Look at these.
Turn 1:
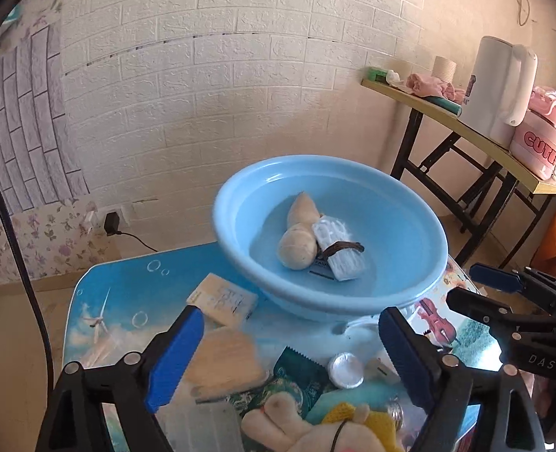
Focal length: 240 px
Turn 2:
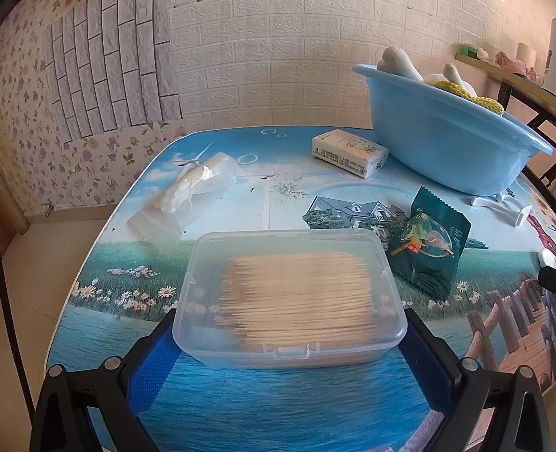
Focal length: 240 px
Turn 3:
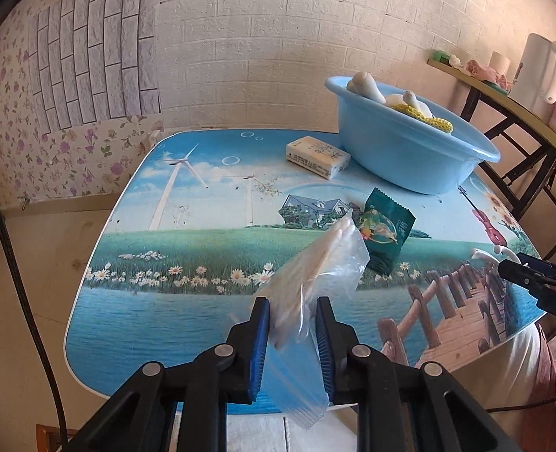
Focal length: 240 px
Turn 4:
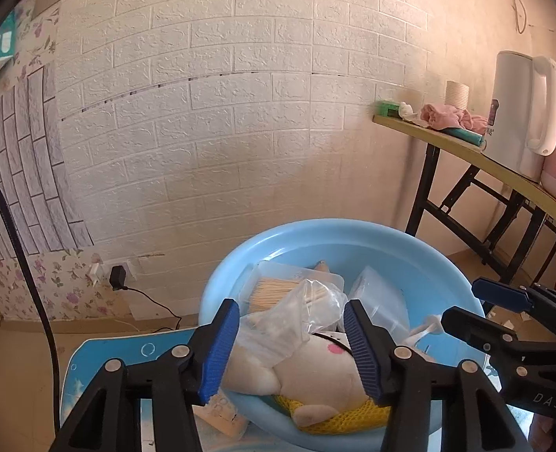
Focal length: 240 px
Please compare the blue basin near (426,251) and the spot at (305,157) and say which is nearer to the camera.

blue basin near (426,251)

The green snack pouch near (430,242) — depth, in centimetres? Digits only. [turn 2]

13.2

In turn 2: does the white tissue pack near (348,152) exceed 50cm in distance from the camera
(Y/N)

N

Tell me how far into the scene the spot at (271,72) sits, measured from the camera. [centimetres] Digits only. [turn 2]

60.7

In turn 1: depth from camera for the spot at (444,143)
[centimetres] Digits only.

59.8

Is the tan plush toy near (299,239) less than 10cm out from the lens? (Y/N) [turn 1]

N

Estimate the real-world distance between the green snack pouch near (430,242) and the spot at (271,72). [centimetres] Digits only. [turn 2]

67.2

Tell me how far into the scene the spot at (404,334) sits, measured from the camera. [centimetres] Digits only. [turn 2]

7.8

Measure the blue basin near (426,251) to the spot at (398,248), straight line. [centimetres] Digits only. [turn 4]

3.6

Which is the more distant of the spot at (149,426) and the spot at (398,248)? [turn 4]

spot at (398,248)

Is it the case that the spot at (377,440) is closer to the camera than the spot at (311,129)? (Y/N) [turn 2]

Y

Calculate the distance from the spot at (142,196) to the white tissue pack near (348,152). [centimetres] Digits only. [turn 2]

19.5

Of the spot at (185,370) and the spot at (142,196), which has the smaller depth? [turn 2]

spot at (185,370)

